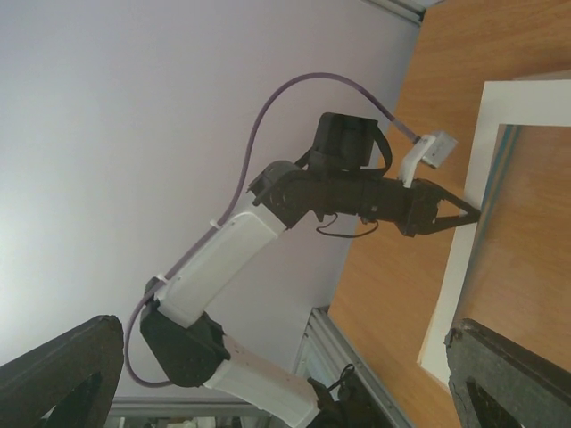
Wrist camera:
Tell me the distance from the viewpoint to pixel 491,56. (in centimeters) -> 53.8 cm
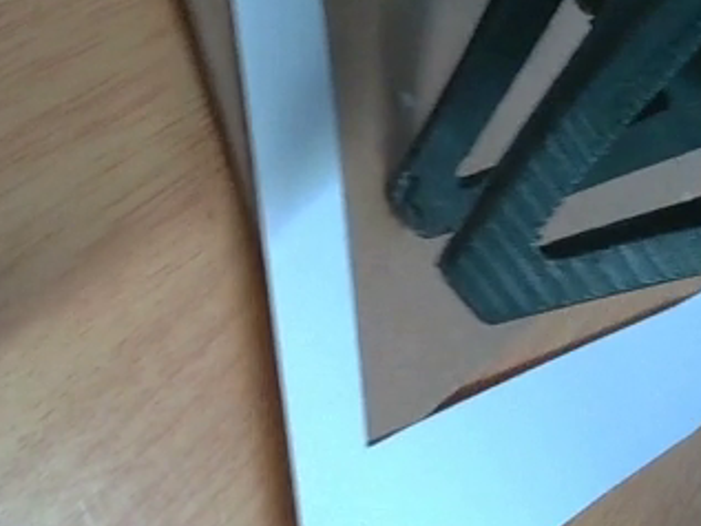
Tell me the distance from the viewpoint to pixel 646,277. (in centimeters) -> 14.9 cm
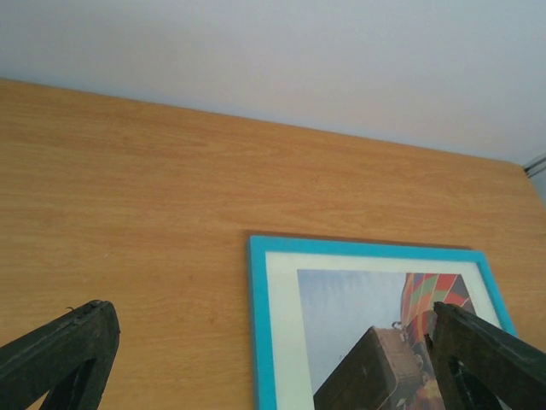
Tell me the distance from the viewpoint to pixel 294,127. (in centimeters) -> 60.2 cm
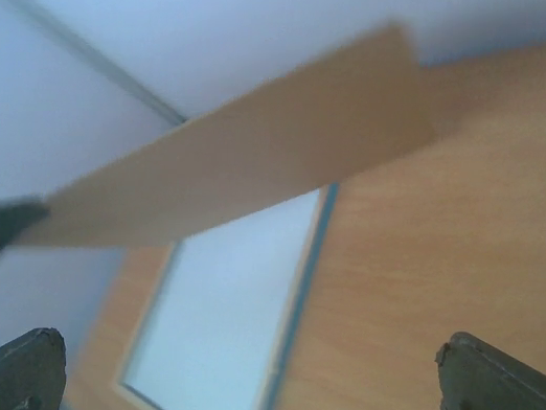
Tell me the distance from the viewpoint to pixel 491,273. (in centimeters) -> 41.7 cm
